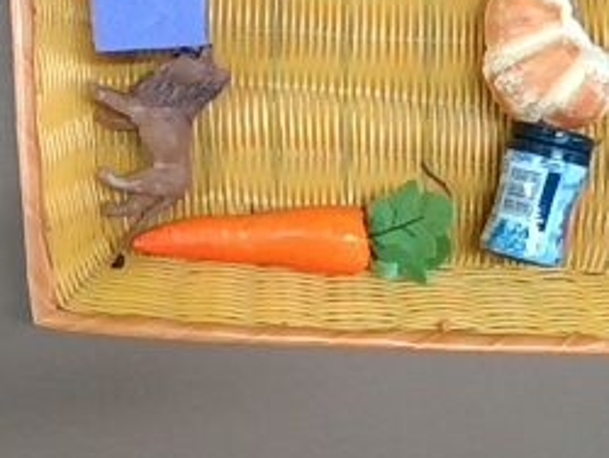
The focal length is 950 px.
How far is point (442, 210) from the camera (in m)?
0.554
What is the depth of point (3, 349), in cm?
60.0
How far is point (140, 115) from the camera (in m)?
0.542
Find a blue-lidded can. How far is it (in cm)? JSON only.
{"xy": [546, 162], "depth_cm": 53.6}
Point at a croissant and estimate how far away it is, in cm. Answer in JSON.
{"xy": [546, 71], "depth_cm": 52.4}
